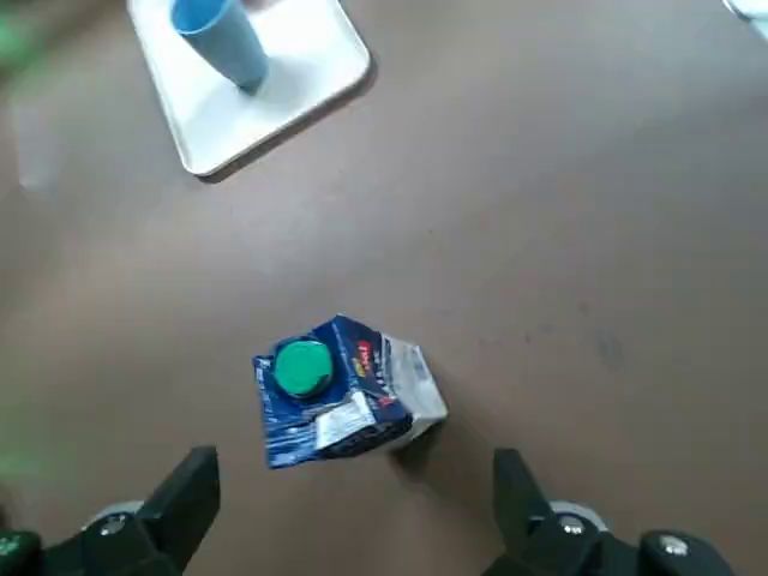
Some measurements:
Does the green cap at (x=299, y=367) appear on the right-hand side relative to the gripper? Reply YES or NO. NO.
